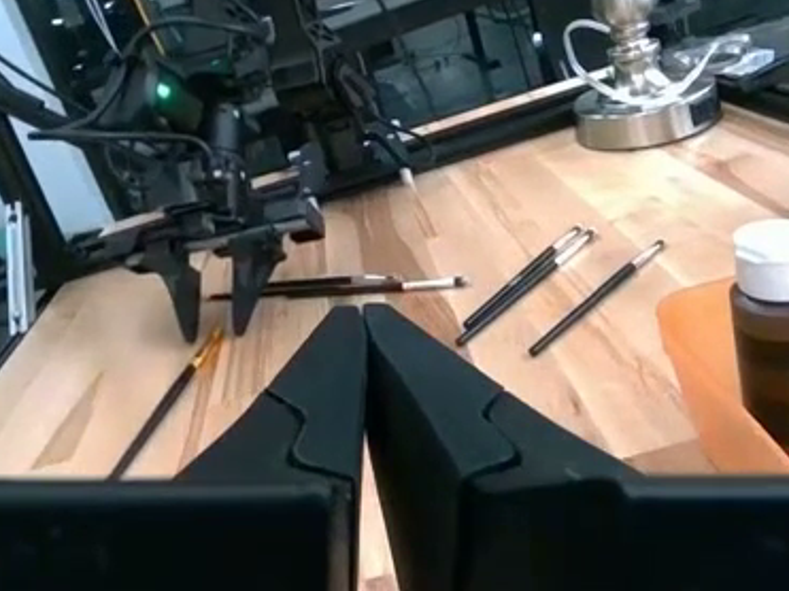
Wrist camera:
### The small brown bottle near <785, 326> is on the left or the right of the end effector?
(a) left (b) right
(b) right

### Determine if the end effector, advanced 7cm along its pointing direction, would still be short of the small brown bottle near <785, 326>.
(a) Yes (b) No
(a) Yes

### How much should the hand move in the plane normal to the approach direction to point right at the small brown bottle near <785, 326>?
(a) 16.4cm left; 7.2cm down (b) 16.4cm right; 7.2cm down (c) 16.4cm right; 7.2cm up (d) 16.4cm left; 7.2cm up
(b) 16.4cm right; 7.2cm down

